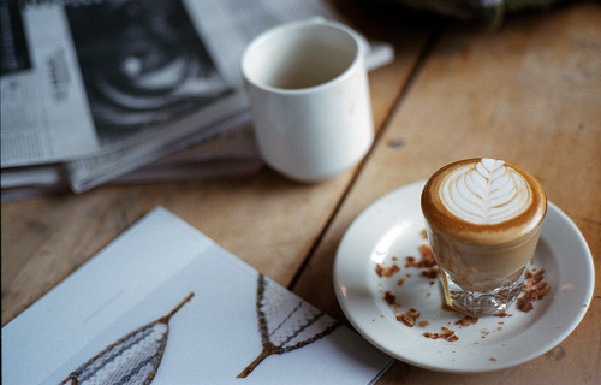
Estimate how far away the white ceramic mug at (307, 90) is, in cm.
54.9
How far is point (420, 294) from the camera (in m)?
0.418
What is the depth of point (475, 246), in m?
0.372
